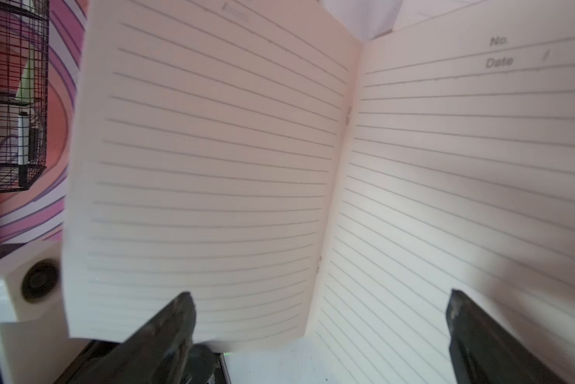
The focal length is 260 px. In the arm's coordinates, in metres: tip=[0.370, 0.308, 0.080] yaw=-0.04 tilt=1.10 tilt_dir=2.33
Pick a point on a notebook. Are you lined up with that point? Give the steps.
Notebook: pixel (312, 176)
Spot straight below the gripper: (425, 283)
Error right in the picture ≈ -0.061 m
Error up in the picture ≈ 0.054 m
Picture right, in the arm's axes = (cos(yaw), sin(yaw)) = (cos(-0.04), sin(-0.04)) = (0.999, -0.040)
Picture up, in the arm's axes = (-sin(yaw), cos(yaw)) = (0.040, 0.999)
Move = error right · picture right + error up · picture up = -0.061 · (0.999, -0.040) + 0.054 · (0.040, 0.999) = (-0.059, 0.056) m
Target = tip + move = (0.370, 0.308) + (-0.059, 0.056) = (0.311, 0.364) m
Length of the move = √((-0.059)² + 0.056²) = 0.081 m
Lined up (within 0.02 m)? 0.081 ≥ 0.02, so no
